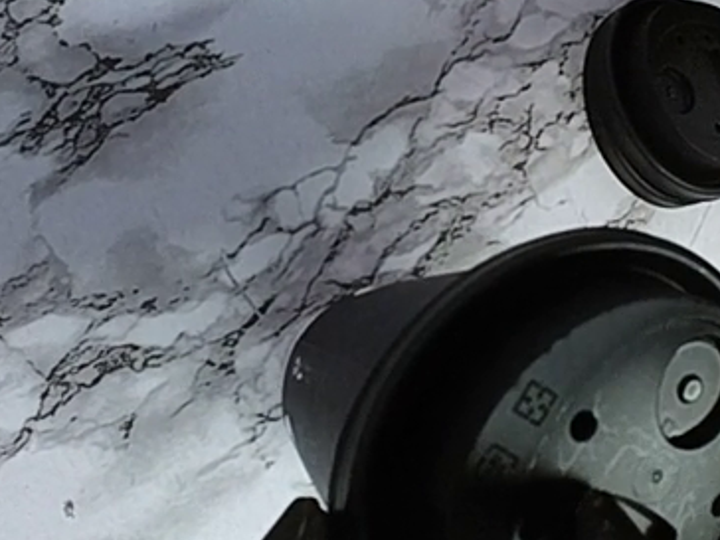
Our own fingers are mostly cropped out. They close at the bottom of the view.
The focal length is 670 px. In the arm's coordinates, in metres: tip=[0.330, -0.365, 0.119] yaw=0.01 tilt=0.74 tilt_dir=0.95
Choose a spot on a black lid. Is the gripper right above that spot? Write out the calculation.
Black lid: at (677, 76)
Where the gripper would land: (451, 524)
Offset right in the picture ~ 0.144 m
Offset up in the picture ~ 0.112 m
Picture right, in the arm's axes = (cos(yaw), sin(yaw)) = (cos(0.01), sin(0.01)) = (1.000, 0.010)
Picture up, in the arm's axes = (-sin(yaw), cos(yaw)) = (-0.010, 1.000)
Move = offset right * picture right + offset up * picture up = 0.144 * (1.000, 0.010) + 0.112 * (-0.010, 1.000) = (0.143, 0.113) m
Target = tip + move = (0.330, -0.365) + (0.143, 0.113) = (0.473, -0.252) m
Length of the move = sqrt(0.143**2 + 0.113**2) = 0.182 m
Lined up (within 0.02 m)? 0.182 >= 0.02, so no
